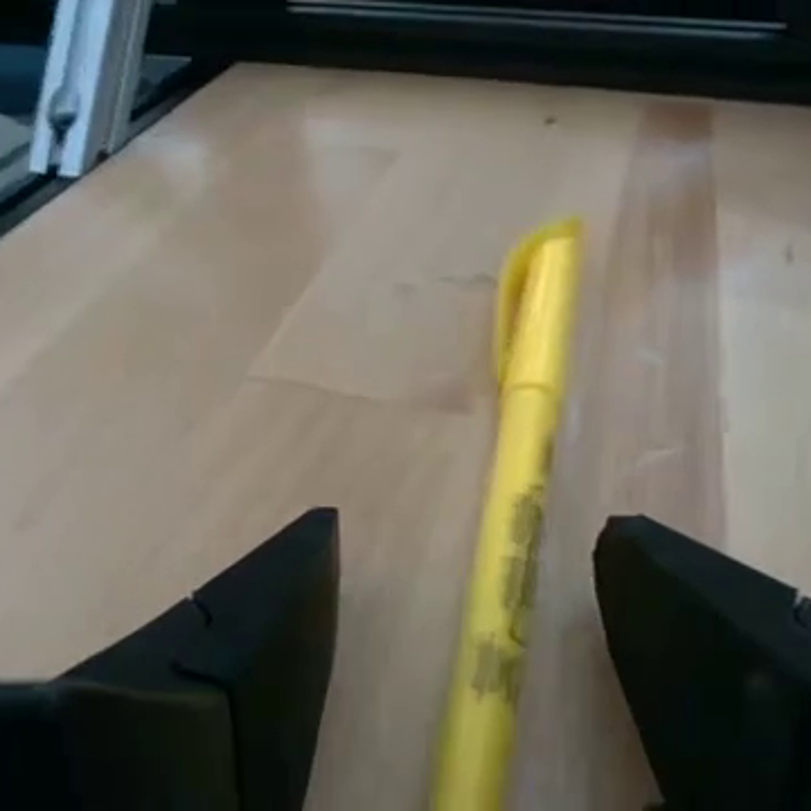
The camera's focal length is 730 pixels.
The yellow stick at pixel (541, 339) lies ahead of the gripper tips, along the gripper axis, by 0.038m.
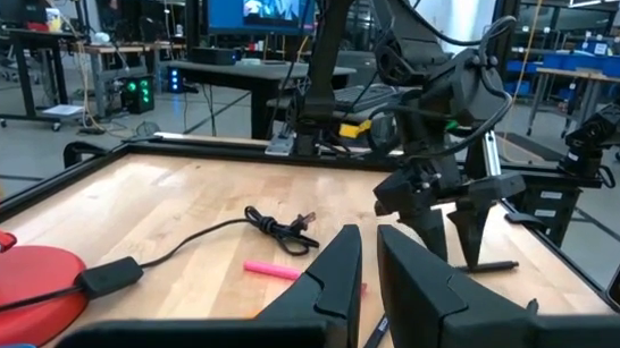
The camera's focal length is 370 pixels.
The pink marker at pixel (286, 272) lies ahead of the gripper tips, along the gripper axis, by 0.250m.
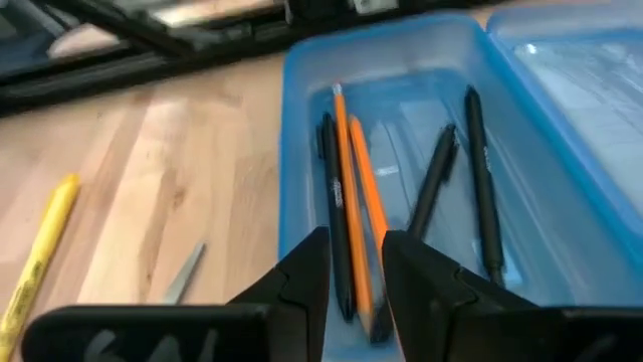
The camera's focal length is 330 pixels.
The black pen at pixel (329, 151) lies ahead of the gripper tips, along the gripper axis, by 0.109m.
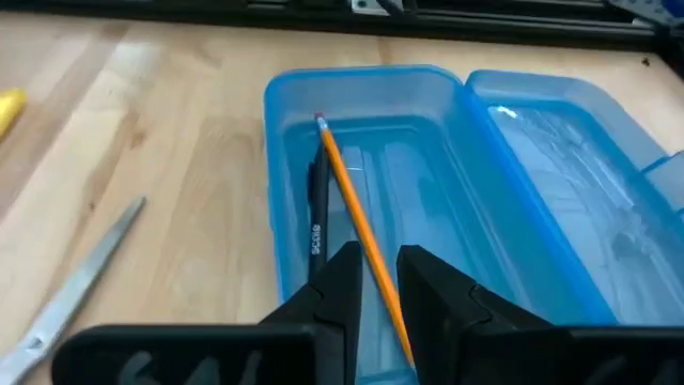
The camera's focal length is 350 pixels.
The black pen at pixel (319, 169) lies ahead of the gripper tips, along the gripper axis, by 0.119m.
